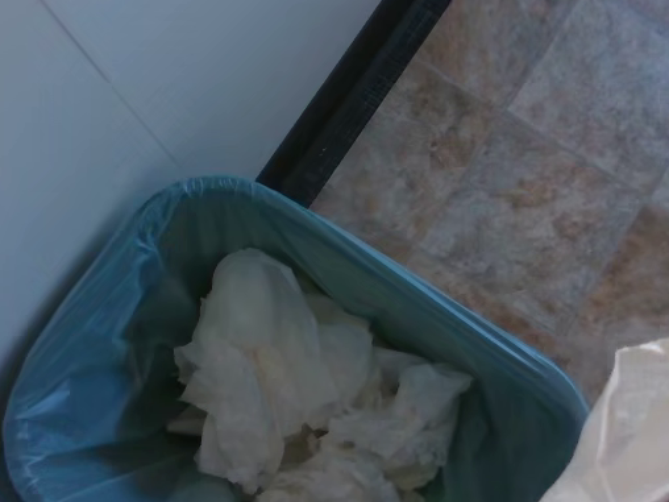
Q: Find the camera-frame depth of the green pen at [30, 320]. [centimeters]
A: green pen not found
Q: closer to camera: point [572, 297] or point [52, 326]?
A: point [52, 326]
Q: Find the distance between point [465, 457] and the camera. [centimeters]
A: 67.1
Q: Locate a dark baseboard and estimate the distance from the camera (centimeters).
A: [378, 59], 95.8 cm
